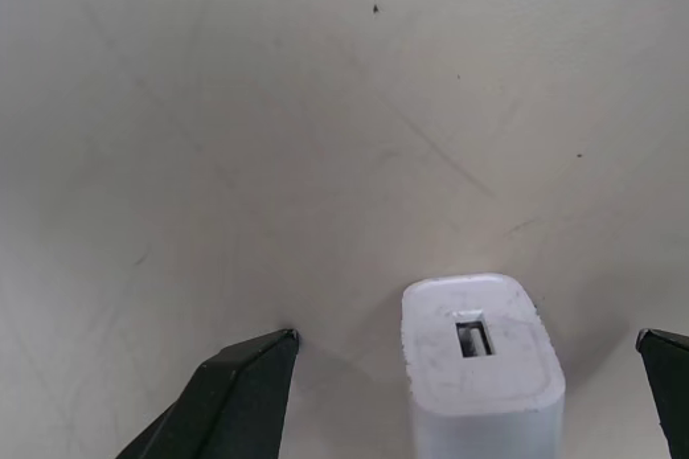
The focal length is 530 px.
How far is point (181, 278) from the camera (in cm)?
9.5
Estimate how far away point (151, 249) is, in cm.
9.2
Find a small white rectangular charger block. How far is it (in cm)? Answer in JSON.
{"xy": [484, 372], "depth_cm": 8.1}
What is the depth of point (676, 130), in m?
0.089
